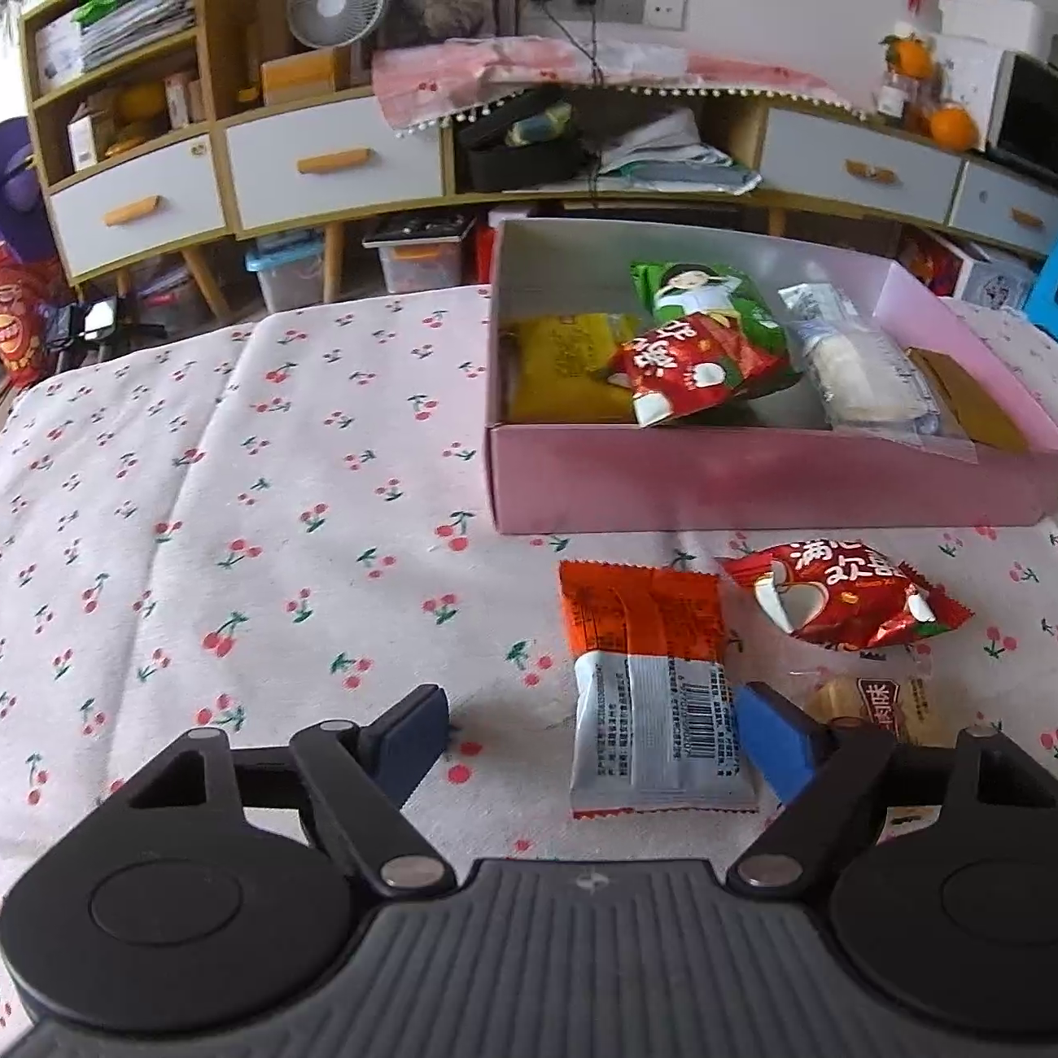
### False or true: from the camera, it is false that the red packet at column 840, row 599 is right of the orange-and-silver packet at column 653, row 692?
False

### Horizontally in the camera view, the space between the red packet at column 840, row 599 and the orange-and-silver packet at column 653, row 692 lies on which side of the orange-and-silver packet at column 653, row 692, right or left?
Right

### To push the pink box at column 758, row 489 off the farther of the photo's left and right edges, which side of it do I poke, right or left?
Right

